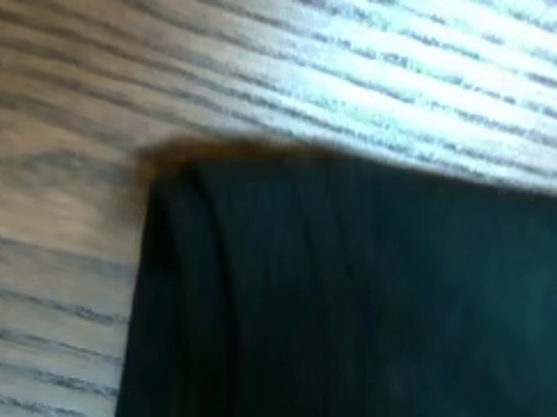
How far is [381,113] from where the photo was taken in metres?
0.125

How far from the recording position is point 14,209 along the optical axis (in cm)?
12.3

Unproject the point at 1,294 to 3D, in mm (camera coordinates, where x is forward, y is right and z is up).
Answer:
(126, -47, -15)

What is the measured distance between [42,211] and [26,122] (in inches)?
0.58

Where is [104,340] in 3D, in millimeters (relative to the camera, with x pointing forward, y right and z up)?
(129, -30, -23)

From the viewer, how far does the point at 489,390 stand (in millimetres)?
138

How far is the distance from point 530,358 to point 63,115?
0.307 feet

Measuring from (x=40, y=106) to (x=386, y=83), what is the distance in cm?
5.6

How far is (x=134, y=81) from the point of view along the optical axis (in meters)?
0.120

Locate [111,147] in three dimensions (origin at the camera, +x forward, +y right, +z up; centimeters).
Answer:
(12.2, -2.7, 1.0)

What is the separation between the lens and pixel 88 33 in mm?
118

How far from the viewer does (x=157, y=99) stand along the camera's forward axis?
0.398 feet

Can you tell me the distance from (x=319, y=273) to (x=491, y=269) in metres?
0.031

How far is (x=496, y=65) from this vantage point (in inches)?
4.93

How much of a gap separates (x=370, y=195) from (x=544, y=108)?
0.033 meters

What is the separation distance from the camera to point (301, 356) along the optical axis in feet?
0.436

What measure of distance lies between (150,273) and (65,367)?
2.3 centimetres

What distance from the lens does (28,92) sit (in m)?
0.119
